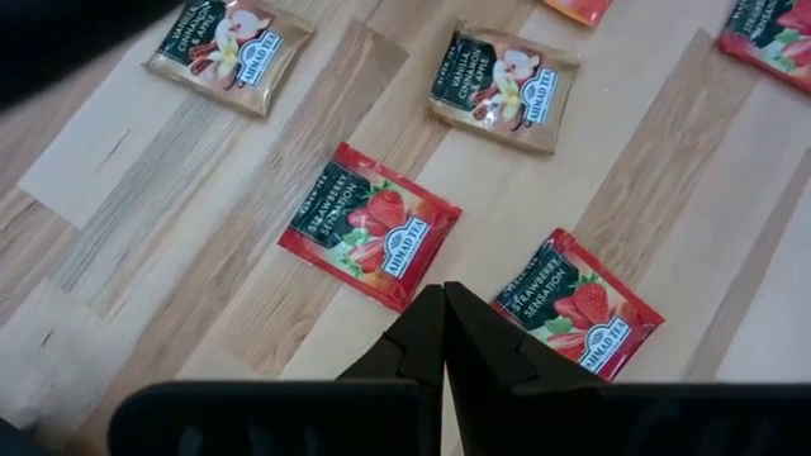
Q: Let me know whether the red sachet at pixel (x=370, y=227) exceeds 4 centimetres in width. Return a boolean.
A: True
